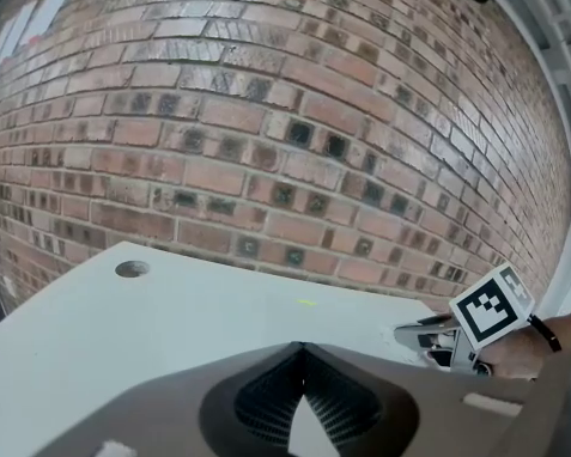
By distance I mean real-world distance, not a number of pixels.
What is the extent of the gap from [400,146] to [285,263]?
36.8cm

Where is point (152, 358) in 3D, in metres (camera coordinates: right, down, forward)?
(-0.136, 0.122, 0.130)

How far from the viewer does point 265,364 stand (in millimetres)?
68

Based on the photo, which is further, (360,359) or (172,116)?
(172,116)

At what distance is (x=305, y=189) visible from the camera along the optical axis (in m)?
0.354

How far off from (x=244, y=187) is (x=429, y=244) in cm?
49.1

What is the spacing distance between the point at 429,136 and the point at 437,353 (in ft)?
1.508

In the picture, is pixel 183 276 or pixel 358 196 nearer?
pixel 183 276

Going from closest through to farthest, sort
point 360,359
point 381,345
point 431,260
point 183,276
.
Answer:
1. point 360,359
2. point 381,345
3. point 183,276
4. point 431,260

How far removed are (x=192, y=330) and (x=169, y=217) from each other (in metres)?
0.248

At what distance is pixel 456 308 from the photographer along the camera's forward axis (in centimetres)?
13.8

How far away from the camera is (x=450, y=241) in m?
0.417

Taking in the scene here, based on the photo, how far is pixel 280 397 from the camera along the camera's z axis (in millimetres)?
65

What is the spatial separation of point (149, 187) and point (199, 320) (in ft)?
0.940

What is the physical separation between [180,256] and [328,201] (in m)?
0.323

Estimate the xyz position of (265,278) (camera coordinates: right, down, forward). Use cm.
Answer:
(-4.2, 10.1, 35.7)

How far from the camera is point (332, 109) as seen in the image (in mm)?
321

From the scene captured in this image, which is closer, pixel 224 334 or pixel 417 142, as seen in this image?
pixel 224 334

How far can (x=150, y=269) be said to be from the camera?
0.269 m

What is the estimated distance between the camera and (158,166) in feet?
1.040

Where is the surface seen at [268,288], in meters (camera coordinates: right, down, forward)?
(-0.032, 0.112, 0.322)

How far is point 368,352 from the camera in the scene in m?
0.211

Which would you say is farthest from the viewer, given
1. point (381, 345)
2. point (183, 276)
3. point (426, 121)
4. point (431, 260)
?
point (431, 260)
